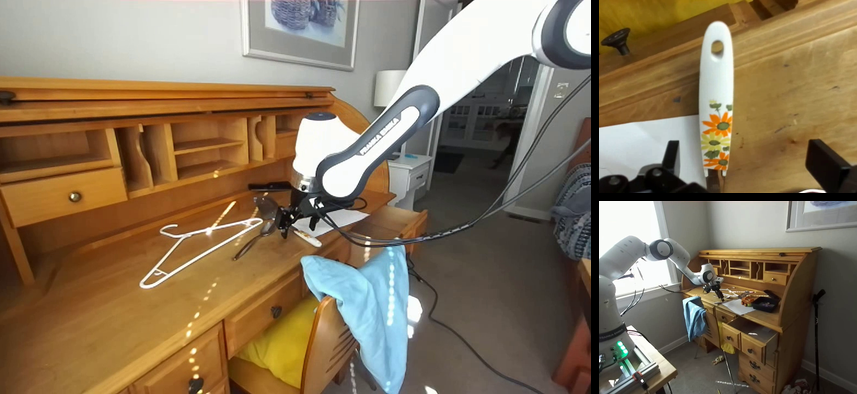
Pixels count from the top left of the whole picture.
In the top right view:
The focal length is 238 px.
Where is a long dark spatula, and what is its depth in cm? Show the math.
Position in the image: (717, 84)
Opposite edges: (698, 109), (733, 110)
Span in the image = sqrt((733 - 698)^2 + (110 - 109)^2) = 35 px
Physical span: about 2.1 cm
Distance from the camera = focal length * physical span / span in the image = 238 * 2.1 / 35 = 14.3 cm
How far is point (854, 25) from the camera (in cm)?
13.3
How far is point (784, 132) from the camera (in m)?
0.18
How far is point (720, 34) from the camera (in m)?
0.13
